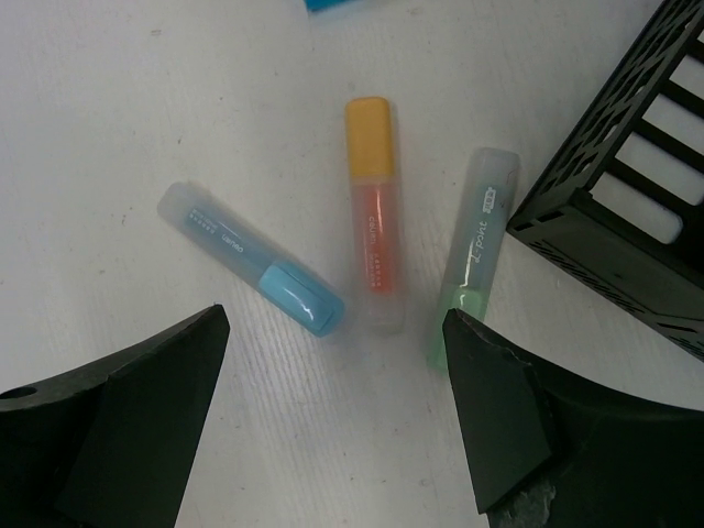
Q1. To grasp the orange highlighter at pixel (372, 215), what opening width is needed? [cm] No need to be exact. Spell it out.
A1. Two centimetres

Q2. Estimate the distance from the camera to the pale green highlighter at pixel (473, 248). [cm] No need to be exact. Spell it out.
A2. Twenty-two centimetres

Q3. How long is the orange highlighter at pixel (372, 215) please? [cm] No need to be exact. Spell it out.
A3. Twelve centimetres

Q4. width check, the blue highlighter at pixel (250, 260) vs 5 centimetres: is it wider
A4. No

